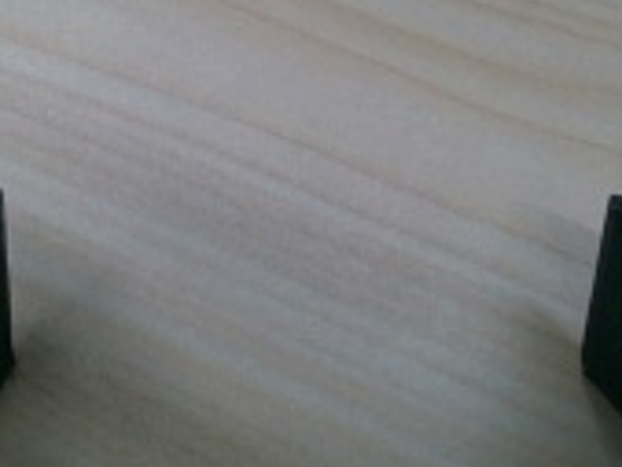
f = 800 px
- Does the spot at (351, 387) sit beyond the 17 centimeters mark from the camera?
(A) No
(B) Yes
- A
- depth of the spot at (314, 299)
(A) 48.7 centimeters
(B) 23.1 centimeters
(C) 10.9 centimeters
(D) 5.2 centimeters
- C
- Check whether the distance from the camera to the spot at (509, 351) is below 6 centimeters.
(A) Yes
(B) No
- B
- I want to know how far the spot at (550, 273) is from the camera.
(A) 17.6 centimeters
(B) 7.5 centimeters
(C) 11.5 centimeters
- C
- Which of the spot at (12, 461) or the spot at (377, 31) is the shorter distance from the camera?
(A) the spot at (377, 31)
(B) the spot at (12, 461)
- B
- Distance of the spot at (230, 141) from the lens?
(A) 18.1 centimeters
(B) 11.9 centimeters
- B
